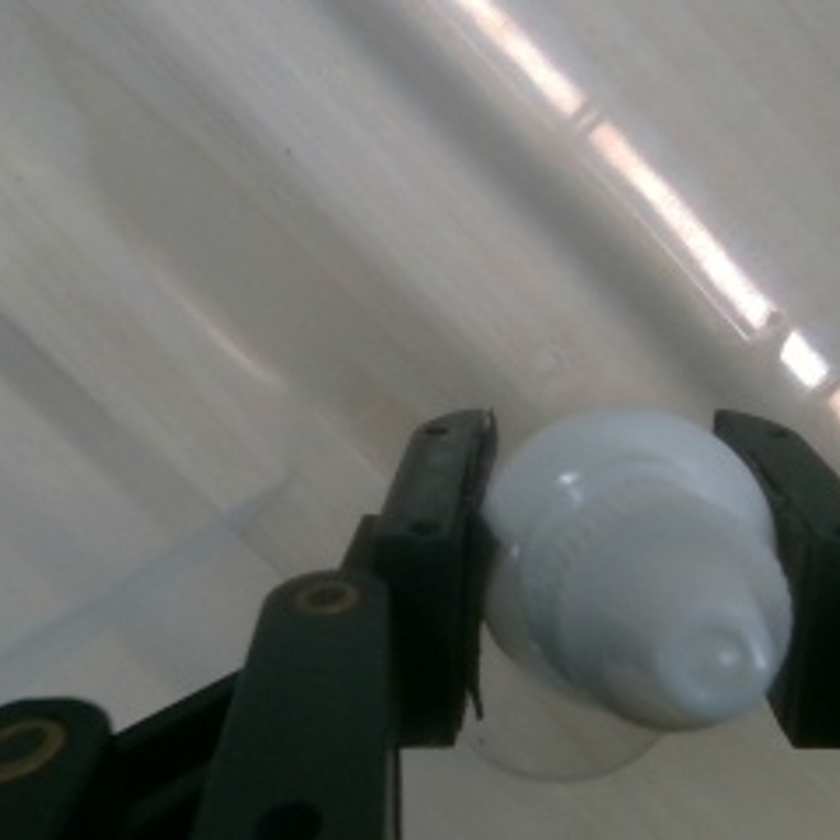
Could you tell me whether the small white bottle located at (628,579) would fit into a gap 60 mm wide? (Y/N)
Y
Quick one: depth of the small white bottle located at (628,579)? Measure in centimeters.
6.8 cm
